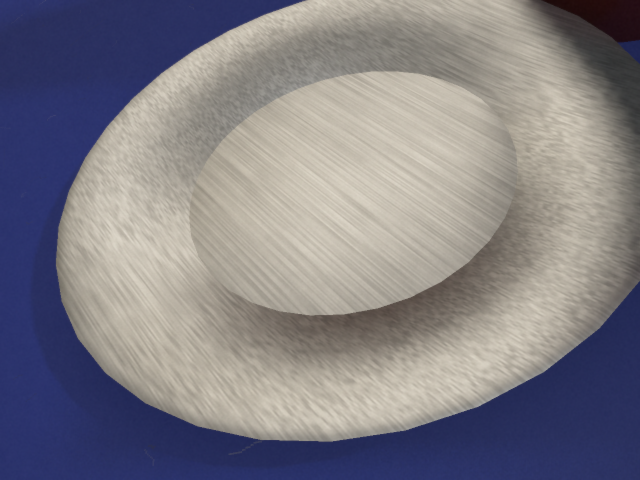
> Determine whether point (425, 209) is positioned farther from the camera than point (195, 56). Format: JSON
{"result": false}
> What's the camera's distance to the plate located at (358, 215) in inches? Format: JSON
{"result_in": 9.0}
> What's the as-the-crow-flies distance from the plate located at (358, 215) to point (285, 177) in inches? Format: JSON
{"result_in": 1.5}
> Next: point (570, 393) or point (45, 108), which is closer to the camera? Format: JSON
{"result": "point (570, 393)"}
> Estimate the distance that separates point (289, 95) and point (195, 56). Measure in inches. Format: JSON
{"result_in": 2.0}
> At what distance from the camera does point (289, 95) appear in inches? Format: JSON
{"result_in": 11.2}
